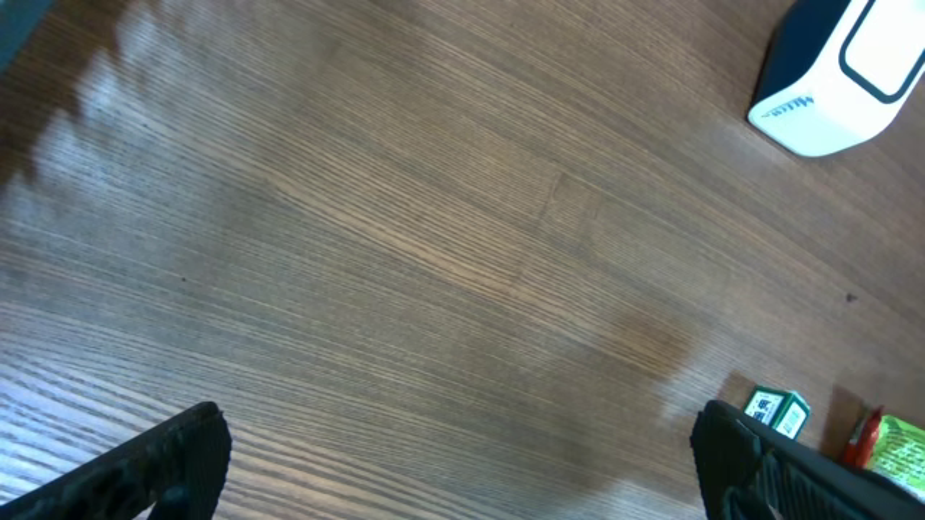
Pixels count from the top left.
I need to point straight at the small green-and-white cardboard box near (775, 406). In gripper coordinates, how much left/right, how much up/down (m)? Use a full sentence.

The sideways and vertical offset from the gripper's axis to the small green-and-white cardboard box near (775, 406) is 0.238 metres to the right and 0.182 metres down.

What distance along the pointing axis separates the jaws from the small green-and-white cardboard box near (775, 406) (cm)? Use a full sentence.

The remaining forward travel before the fingers are even with the small green-and-white cardboard box near (775, 406) is 19.8 centimetres.

